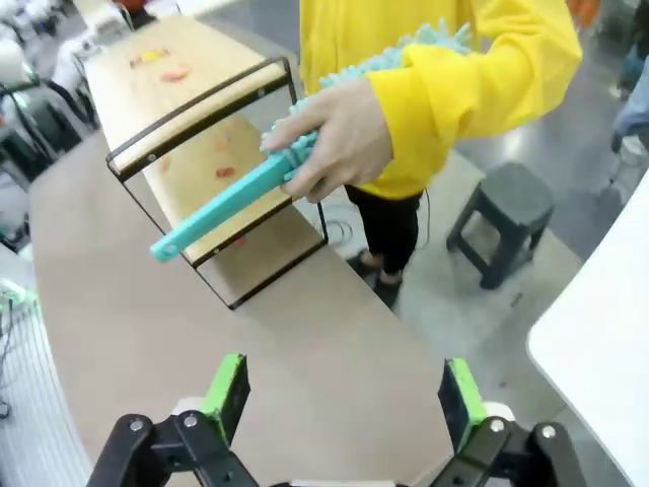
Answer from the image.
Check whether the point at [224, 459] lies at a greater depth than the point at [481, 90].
no
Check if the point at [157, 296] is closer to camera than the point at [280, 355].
no
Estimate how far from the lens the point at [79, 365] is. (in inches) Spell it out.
twenty-six inches
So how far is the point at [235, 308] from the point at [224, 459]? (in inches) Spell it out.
twenty-two inches
